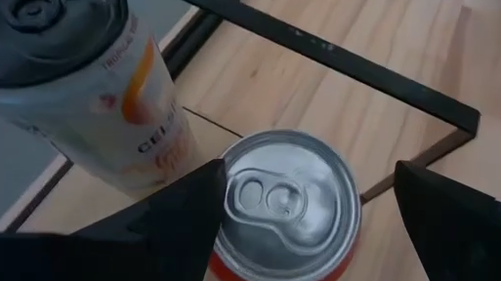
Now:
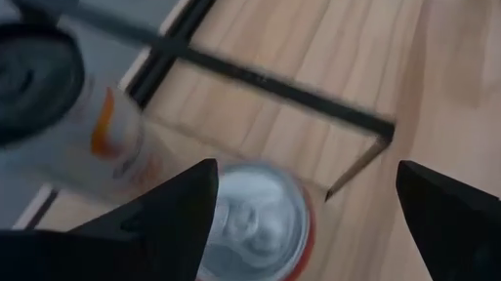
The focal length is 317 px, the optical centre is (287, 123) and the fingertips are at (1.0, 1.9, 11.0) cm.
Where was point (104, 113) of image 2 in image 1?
[141, 66]
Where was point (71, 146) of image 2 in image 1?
[101, 97]
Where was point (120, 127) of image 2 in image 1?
[156, 88]
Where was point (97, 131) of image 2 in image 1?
[132, 84]
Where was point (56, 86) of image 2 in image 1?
[93, 23]
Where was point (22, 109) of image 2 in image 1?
[52, 44]
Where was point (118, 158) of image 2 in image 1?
[149, 125]
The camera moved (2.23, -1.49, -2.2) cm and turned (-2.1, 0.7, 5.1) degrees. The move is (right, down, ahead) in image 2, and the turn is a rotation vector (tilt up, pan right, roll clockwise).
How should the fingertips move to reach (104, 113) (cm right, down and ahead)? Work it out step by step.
Match in image 1: (141, 66)
Lens distortion: small
Without the rotation = (141, 66) rotated by (2.1, -0.7, -5.1) degrees = (130, 67)
Disparity in y = 67 − 113 = -46 px
Pixels from centre = 67 − 123 = -56 px
Depth = (focal length × move down − pixels from centre × move ahead) / disparity = (317 × (-1.49) − (-56) × (-2.2)) / (-46) = (-472.33 − 123.2) / (-46) = -595.53 / (-46) = 12.9 cm
Right of the camera = (x − centre x) × depth / focal length = (104 − 287) × 12.9 / 317 = -7.4 cm
Down from the camera = (y − centre y) × depth / focal length = (113 − 123) × 12.9 / 317 = -0.4 cm
Offset = (right, down, depth) − fingertips = (-7.4, -0.4, 12.9) − (1.0, 1.9, 11.0) = (-8.4, -2.3, 1.9) cm
If I closed now, would that point be between the fingertips? no
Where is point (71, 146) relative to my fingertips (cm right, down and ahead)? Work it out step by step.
Match in image 1: (101, 97)
Lens distortion: small
Without the rotation = (101, 97) rotated by (2.1, -0.7, -5.1) degrees = (93, 102)
Disparity in y = 102 − 146 = -44 px
Pixels from centre = 102 − 123 = -21 px
Depth = (focal length × move down − pixels from centre × move ahead) / disparity = (317 × (-1.49) − (-21) × (-2.2)) / (-44) = (-472.33 − 46.2) / (-44) = -518.53 / (-44) = 11.8 cm
Right of the camera = (x − centre x) × depth / focal length = (71 − 287) × 11.8 / 317 = -8.0 cm
Down from the camera = (y − centre y) × depth / focal length = (146 − 123) × 11.8 / 317 = 0.9 cm
Offset = (right, down, depth) − fingertips = (-8.0, 0.9, 11.8) − (1.0, 1.9, 11.0) = (-9.0, -1.0, 0.8) cm
If I closed now, would that point be between the fingertips? no
